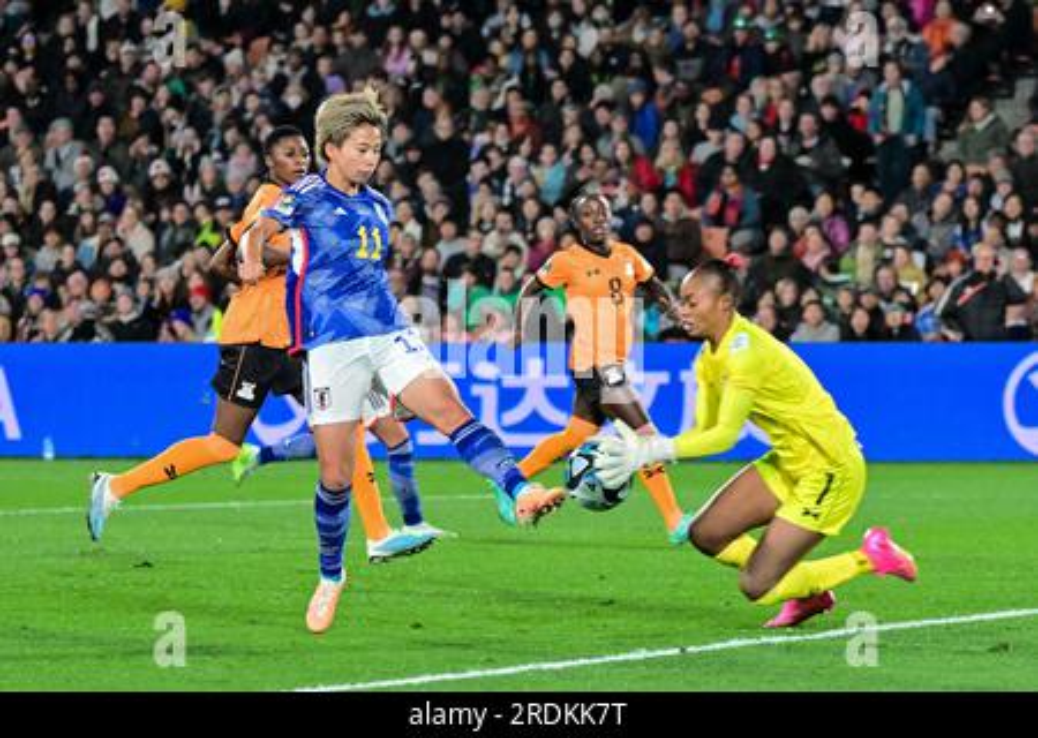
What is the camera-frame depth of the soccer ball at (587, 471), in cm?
1013.3
